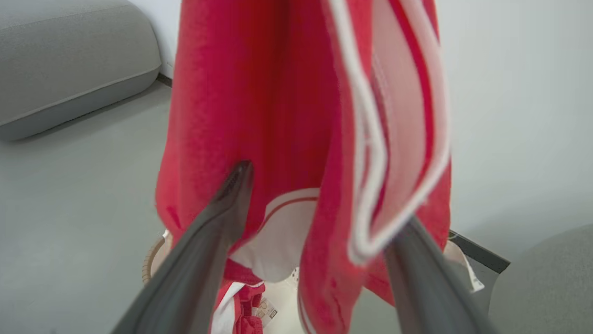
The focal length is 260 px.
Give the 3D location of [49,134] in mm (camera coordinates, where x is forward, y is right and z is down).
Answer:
(805, -808, -105)

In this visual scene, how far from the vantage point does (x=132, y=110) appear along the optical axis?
954mm

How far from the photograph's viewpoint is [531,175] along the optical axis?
442 millimetres

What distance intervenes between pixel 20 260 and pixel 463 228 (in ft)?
3.138

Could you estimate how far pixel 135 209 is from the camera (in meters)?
0.641

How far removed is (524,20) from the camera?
1.129ft

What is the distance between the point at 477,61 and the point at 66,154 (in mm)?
1049

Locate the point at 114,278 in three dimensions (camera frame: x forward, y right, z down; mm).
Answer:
(517, -369, 225)

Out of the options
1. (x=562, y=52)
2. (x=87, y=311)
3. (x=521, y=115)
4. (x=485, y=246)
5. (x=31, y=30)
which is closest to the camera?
(x=562, y=52)

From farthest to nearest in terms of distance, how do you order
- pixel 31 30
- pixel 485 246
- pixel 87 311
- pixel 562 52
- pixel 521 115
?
pixel 31 30 → pixel 485 246 → pixel 87 311 → pixel 521 115 → pixel 562 52

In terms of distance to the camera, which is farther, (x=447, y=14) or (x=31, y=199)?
(x=31, y=199)

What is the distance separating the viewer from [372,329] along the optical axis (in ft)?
1.611

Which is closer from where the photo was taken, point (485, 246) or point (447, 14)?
point (447, 14)

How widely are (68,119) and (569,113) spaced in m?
1.243

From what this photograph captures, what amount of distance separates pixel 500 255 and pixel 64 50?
124.9 centimetres

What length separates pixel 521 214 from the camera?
485 millimetres

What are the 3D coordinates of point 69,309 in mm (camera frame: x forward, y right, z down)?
(467, -424, 266)

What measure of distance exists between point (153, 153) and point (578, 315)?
3.056 feet

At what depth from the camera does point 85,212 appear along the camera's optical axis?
61.7 cm

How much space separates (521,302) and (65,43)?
1.180 m

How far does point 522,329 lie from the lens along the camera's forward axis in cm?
31.7

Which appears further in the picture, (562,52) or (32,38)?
(32,38)

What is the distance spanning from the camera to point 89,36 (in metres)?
0.746
